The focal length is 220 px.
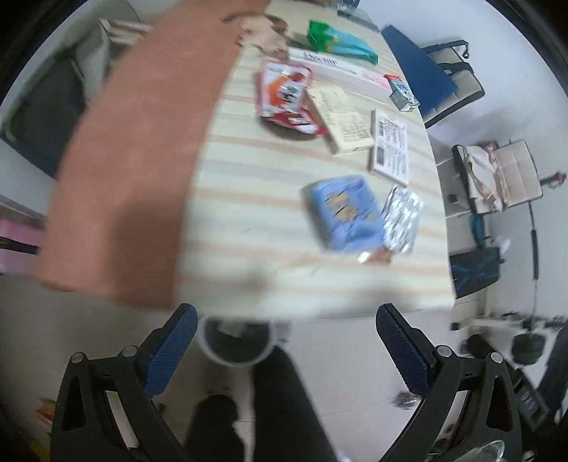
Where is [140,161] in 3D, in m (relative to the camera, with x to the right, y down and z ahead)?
(-0.188, -0.102, 0.220)

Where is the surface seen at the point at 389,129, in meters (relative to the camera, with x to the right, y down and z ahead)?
(0.185, -0.203, 0.326)

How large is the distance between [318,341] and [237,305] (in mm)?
866

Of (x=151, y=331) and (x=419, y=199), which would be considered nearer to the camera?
(x=419, y=199)

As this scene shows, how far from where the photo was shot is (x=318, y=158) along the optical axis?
0.279 metres

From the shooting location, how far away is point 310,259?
254mm

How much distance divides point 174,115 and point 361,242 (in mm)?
304

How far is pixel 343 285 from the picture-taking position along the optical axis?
0.847 ft

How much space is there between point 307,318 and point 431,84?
3.476 ft

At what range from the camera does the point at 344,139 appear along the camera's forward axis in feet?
0.910

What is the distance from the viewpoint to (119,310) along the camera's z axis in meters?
0.754

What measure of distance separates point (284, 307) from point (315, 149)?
20.9 centimetres

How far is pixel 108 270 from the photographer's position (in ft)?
0.634

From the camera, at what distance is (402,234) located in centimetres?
29.3

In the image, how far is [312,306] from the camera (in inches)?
9.66

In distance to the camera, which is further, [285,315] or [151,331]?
[151,331]

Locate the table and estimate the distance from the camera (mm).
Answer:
(248, 198), 247 mm

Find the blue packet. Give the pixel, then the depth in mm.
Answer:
(346,213), 244 mm
